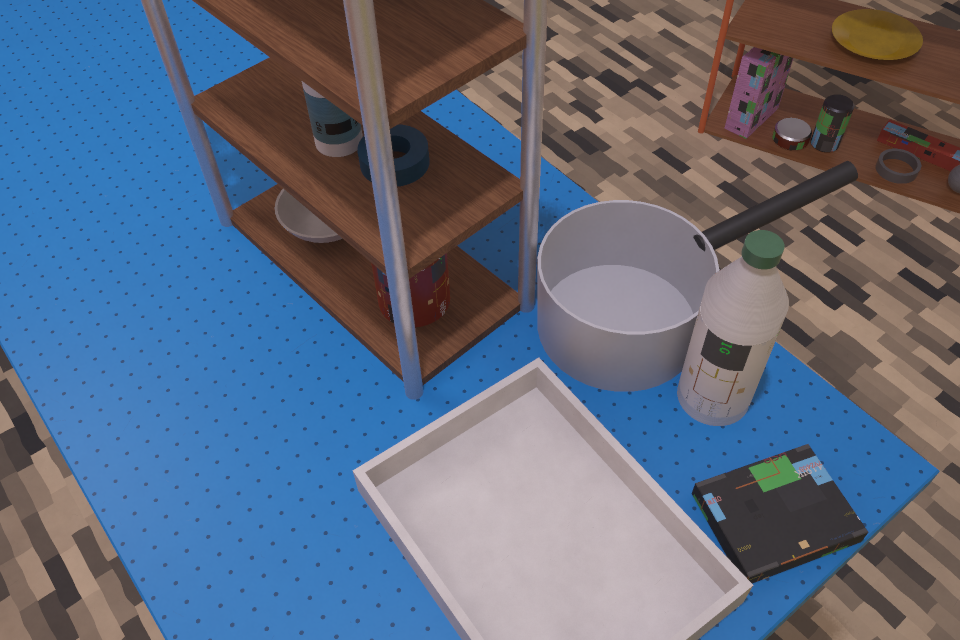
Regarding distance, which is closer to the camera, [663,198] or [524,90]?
[524,90]

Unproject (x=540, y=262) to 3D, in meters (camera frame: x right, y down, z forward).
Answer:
(0.057, -0.054, 0.831)

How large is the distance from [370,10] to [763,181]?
1.662 meters

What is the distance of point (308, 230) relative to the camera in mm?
975

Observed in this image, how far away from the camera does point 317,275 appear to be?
93.8 centimetres

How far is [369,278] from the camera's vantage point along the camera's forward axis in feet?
3.065

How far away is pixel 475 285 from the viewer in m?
0.925

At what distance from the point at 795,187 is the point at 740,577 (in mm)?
387

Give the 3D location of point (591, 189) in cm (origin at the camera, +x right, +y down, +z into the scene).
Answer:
(25.6, -29.9, 201.4)

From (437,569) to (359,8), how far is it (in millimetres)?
454

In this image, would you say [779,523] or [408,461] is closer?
[779,523]

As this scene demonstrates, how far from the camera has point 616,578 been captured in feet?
2.405

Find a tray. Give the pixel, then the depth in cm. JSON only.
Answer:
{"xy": [545, 524], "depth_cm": 76.5}

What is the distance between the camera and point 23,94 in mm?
1163

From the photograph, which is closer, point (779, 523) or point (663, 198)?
point (779, 523)

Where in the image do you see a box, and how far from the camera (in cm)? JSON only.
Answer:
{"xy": [778, 513], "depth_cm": 74.7}

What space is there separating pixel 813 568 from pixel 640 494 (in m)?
0.154

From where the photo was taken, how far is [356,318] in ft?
2.955

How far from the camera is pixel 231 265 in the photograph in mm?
965
